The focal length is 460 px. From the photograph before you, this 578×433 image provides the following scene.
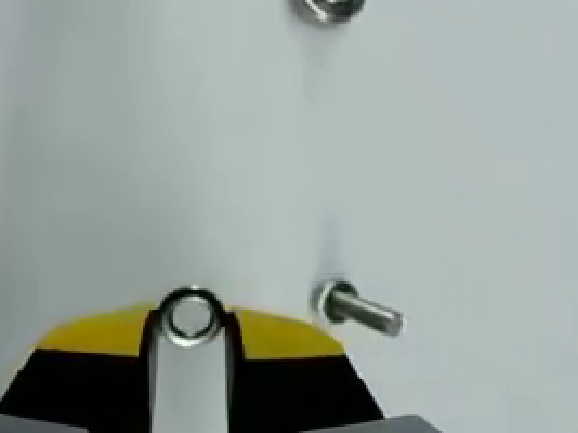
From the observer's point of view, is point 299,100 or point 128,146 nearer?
point 128,146

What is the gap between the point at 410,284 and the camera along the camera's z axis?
224 mm

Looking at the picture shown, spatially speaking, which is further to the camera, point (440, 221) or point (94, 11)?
point (440, 221)

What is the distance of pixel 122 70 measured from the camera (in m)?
0.182

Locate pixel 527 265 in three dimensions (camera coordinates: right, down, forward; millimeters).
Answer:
(143, 36, 249)

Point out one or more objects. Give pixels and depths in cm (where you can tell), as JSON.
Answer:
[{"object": "small bolt", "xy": [360, 310], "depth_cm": 17.5}, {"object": "washer", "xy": [191, 317]}]

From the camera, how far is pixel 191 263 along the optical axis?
0.193 m

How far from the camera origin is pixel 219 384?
19.8cm

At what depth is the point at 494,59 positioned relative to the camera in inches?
9.54

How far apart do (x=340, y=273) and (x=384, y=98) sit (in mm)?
86

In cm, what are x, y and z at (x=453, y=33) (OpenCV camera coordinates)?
(9.7, -9.5, 23.3)

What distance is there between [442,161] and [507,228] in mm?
60

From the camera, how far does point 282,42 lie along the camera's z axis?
0.203 m

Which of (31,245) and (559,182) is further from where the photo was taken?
(559,182)

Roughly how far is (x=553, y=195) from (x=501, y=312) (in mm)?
77

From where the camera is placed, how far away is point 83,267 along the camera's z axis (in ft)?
0.589

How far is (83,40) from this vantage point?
177mm

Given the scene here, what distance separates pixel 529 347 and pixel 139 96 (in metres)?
0.266
